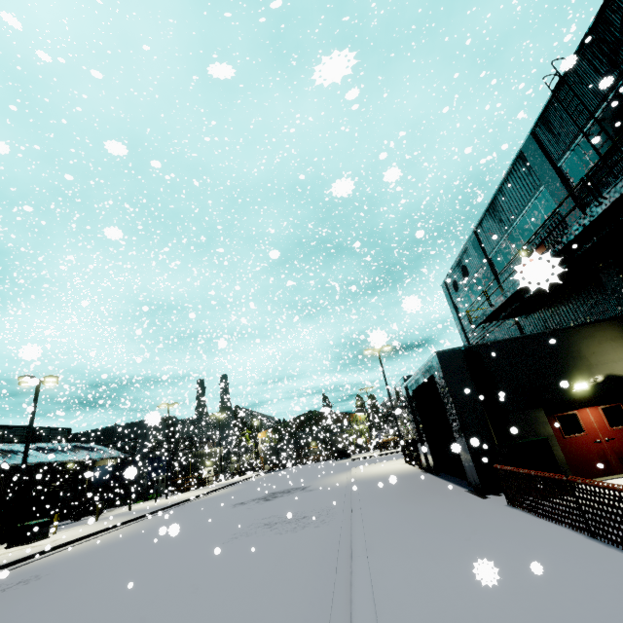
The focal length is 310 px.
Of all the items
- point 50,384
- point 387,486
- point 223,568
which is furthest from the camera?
point 50,384

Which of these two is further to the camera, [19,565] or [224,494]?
[224,494]

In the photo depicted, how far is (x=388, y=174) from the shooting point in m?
3.04

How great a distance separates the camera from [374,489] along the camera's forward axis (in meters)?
15.4

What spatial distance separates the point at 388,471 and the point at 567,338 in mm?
14534

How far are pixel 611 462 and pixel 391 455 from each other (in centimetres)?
3449

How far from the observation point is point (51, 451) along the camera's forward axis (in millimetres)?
34719

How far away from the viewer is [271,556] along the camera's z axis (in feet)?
29.2

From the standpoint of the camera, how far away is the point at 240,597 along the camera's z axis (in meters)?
6.57

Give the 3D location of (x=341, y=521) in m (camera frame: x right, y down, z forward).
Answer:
(1.09, 7.70, 11.44)

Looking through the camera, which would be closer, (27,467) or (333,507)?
(333,507)

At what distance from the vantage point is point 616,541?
204 inches

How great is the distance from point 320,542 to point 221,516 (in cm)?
1067

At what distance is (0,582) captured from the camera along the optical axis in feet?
38.1

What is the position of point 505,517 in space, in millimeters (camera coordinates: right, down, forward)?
(4773, 5060, 7656)

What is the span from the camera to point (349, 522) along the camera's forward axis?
423 inches

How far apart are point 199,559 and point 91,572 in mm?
4178

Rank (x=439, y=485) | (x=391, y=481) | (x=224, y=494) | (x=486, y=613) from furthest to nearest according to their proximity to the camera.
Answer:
1. (x=224, y=494)
2. (x=439, y=485)
3. (x=391, y=481)
4. (x=486, y=613)

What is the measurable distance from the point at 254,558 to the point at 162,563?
12.1ft

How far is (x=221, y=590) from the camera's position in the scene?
23.4ft

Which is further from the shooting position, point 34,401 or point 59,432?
point 59,432

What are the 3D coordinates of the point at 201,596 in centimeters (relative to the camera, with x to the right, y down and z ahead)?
(-246, 640, 700)

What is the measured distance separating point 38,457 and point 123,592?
3320cm
